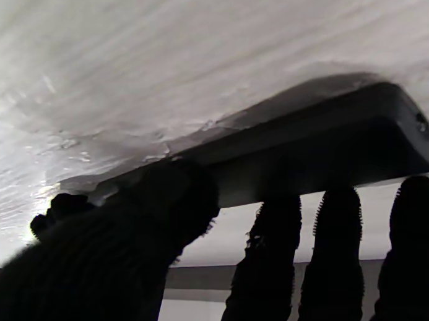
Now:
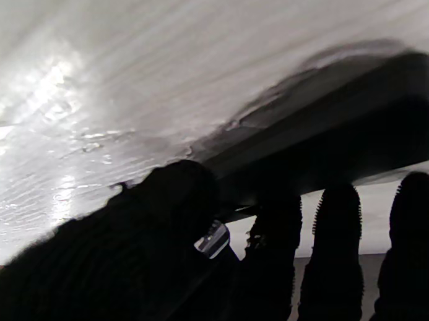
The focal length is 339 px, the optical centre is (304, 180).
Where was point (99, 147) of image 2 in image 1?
[77, 144]
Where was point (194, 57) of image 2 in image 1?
[169, 58]
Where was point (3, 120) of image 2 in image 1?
out of view
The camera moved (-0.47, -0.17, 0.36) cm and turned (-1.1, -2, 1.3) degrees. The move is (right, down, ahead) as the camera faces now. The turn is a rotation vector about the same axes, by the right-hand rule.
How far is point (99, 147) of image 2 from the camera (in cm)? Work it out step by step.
Match in image 1: (77, 144)
Lens distortion: small
Without the rotation = (77, 144) rotated by (1.1, 2, -1.3) degrees = (93, 143)
Disparity in x = 93 − 99 = -6 px, too small to triangulate
Depth by eye ≈ 11.7 cm
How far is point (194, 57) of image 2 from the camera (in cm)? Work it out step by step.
Match in image 1: (169, 58)
Lens distortion: small
Without the rotation = (169, 58) rotated by (1.1, 2, -1.3) degrees = (179, 55)
Disparity in x = 179 − 194 = -15 px
Pixels from centre = 179 − 304 = -125 px
Depth = (focal length × move right − pixels from centre × move ahead) ÷ disparity = (339 × (-0.47) − (-125) × 0.36) ÷ (-15) = (-159.33 − (-45)) ÷ (-15) = -114.33 ÷ (-15) = 7.6 cm
